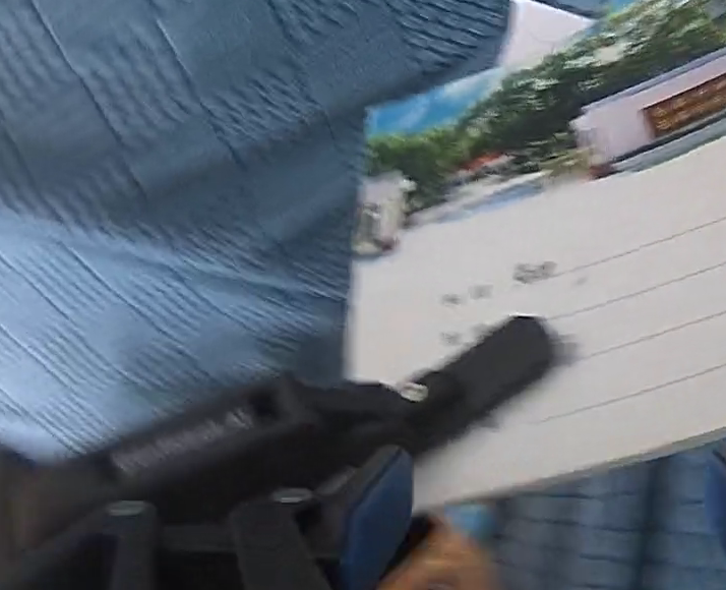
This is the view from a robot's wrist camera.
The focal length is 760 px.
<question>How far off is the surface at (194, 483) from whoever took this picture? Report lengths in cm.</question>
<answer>18.3 cm.</answer>
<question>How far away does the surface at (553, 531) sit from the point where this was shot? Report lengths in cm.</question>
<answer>29.1 cm.</answer>
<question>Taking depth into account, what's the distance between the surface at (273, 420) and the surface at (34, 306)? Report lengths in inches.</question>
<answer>16.4 in.</answer>
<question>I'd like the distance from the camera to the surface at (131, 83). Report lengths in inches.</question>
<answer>15.3 in.</answer>
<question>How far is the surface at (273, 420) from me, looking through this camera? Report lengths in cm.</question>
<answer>19.2 cm.</answer>
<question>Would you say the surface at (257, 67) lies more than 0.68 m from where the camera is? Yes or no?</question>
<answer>No.</answer>
